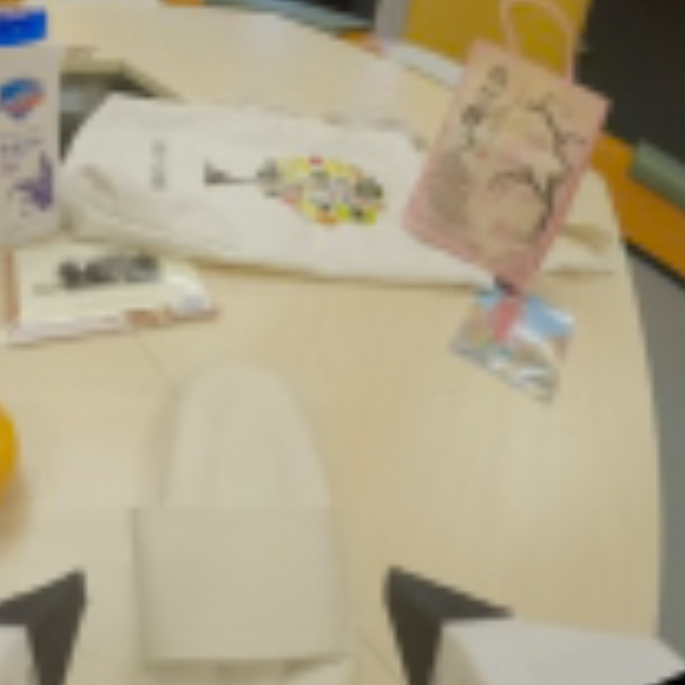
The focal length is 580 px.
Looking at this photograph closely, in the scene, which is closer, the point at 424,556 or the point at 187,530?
the point at 187,530

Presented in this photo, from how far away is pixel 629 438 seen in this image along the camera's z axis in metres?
0.44

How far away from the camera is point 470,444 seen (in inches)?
15.51

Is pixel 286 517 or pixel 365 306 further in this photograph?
pixel 365 306

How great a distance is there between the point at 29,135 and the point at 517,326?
1.464 ft

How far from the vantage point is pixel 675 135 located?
3.21 meters

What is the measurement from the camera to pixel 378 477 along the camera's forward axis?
35.6cm

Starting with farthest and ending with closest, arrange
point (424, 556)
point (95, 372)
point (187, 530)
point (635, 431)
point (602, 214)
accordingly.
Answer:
point (602, 214) → point (635, 431) → point (95, 372) → point (424, 556) → point (187, 530)

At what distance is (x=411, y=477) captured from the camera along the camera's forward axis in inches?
14.24

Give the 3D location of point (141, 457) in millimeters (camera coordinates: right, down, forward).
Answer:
(-116, 70, 322)

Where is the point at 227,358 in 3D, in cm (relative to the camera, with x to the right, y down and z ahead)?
(-8.0, 1.2, 39.8)

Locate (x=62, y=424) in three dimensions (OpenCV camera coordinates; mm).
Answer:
(-169, 54, 321)

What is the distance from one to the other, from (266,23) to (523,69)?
992 millimetres

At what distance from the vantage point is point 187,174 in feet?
1.84

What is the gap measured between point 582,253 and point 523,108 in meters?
0.22

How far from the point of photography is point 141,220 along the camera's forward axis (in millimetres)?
444

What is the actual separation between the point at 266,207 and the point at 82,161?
0.19 meters

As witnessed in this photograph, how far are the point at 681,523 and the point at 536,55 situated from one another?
2.01 m

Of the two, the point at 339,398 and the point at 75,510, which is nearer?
the point at 75,510

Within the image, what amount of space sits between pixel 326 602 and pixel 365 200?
452 mm

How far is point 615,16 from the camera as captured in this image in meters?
3.04

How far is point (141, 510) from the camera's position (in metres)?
0.25

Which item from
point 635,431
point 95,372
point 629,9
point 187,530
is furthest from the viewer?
point 629,9
